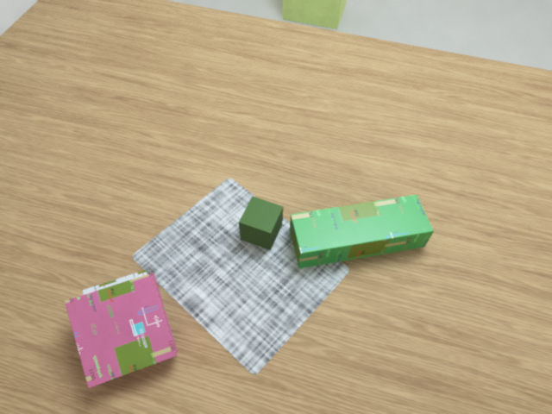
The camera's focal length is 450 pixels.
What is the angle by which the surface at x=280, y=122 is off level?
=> 0 degrees
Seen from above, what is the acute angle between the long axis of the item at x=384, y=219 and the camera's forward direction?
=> 78 degrees
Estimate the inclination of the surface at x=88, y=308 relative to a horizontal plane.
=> 26 degrees
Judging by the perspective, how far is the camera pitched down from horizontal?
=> 55 degrees
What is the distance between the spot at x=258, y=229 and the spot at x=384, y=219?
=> 198mm
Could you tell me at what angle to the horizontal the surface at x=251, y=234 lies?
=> 90 degrees
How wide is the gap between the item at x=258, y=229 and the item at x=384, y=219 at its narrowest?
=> 15mm
